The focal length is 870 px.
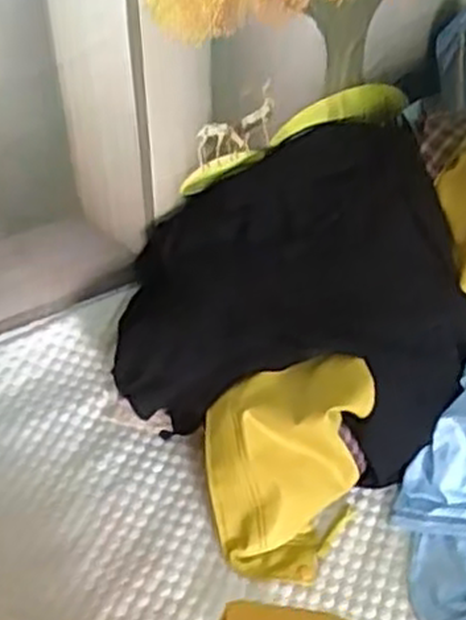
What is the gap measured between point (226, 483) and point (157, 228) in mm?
363

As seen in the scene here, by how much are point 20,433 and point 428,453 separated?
49.6 cm

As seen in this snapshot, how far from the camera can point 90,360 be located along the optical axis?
1.16 m

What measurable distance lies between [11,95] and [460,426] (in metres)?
0.62

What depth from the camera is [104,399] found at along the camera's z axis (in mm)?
1125

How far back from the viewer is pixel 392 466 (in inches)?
40.70

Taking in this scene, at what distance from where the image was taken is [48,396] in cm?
112.5

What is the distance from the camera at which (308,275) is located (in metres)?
1.11

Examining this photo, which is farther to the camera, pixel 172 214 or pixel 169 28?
pixel 172 214

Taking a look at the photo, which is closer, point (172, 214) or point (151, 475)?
point (151, 475)

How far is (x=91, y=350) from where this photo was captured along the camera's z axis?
3.815 ft

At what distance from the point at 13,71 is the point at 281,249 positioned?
392 millimetres

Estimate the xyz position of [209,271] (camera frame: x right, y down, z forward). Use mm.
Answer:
(-30, -51, 1150)

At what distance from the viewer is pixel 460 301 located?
3.417 ft

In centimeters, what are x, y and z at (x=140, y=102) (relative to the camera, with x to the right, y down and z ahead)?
(-10.8, -24.7, 105.1)

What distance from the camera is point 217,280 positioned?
1.14 metres

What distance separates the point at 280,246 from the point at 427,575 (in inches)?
17.67

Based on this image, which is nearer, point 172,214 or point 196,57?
point 196,57

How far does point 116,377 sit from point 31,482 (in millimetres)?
156

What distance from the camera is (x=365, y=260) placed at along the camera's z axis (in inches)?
43.52

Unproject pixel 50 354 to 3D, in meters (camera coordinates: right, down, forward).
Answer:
(-0.234, 0.058, 1.156)
